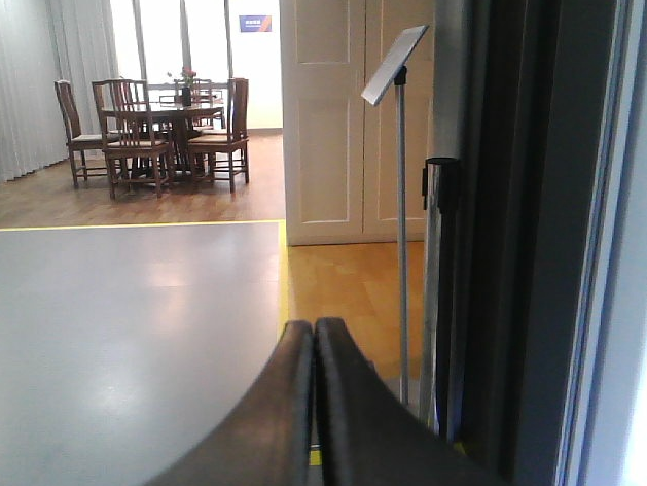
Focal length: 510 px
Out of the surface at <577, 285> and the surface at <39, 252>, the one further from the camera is the surface at <39, 252>.
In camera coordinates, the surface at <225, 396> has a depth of 1.769 m.
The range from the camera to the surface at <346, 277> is 2.769 m.
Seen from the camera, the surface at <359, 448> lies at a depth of 0.070 m.
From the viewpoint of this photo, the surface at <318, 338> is 0.107 m away.
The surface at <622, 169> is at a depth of 0.367 m.
